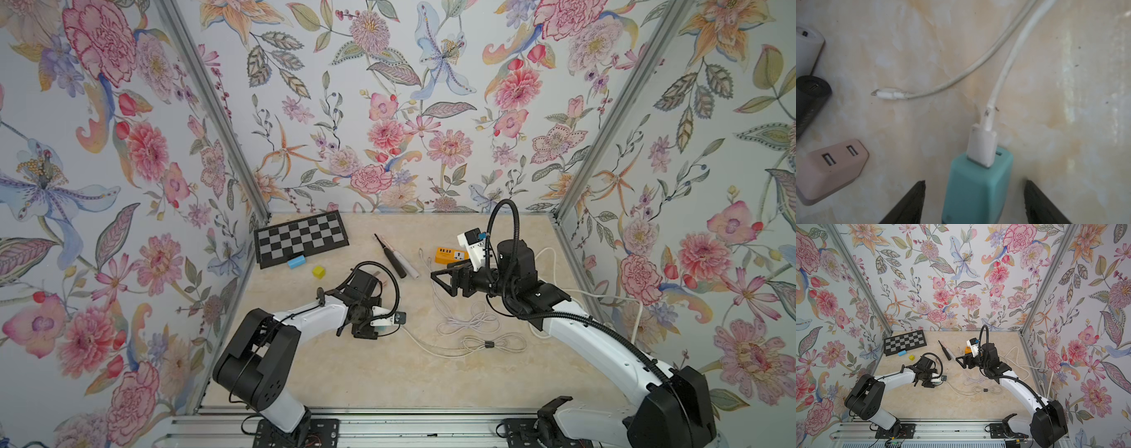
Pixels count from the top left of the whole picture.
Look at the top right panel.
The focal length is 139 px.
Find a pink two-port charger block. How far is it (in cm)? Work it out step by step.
Location: (831, 172)
Endpoints: (818, 149), (840, 188)
Size in pixels = √((840 - 818)² + (188 - 149)²) = 45 px
True size ≈ 4.1 cm
Depth = focal length · true size / size in pixels = 139 · 4.1 / 45 = 12.7 cm
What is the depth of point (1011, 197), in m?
0.103
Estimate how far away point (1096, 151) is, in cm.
8.3
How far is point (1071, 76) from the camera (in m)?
0.081
